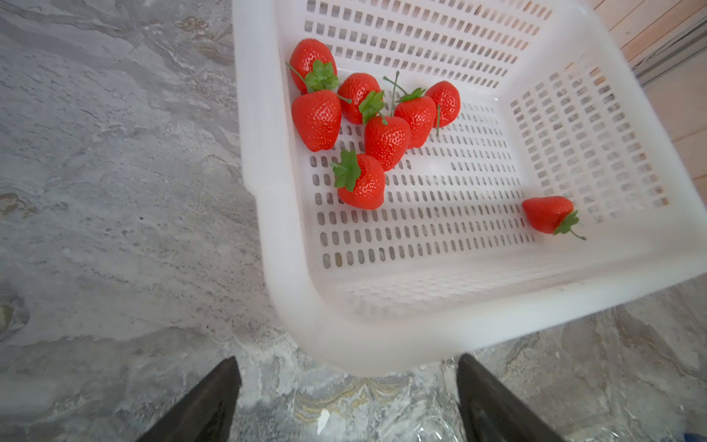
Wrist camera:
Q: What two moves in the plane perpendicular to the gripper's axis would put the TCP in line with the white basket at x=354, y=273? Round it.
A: The gripper should go 1 centimeter to the right and 3 centimeters down.
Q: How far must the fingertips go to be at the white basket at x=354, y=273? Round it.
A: Around 10 centimeters to the white basket at x=354, y=273.
